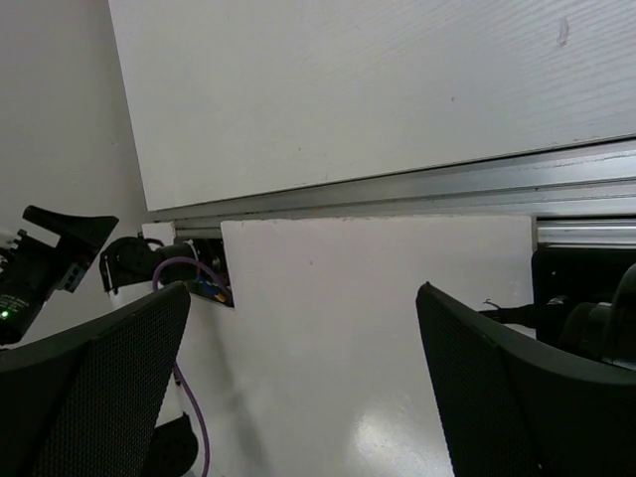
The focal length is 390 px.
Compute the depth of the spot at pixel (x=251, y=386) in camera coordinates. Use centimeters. 57.0 centimeters
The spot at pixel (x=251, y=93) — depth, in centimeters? 42.3 centimeters
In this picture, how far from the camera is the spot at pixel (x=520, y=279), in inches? 9.2 inches
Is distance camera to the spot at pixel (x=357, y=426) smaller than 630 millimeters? yes
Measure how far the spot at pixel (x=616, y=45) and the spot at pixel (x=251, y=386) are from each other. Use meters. 0.547 meters
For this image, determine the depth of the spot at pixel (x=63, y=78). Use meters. 0.763 meters
